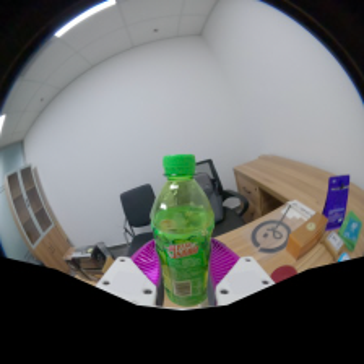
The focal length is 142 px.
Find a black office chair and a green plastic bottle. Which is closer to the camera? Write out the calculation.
Black office chair: pixel (139, 205), depth ≈ 134.4 cm
Green plastic bottle: pixel (184, 233), depth ≈ 9.1 cm
Compare the depths: 9.1 < 134.4
Answer: green plastic bottle
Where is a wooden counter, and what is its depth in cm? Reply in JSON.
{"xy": [286, 176], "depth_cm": 70.8}
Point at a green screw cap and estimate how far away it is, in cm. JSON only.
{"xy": [179, 164], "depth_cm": 9.9}
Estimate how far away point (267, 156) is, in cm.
117.1
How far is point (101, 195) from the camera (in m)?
1.563
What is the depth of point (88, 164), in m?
1.449
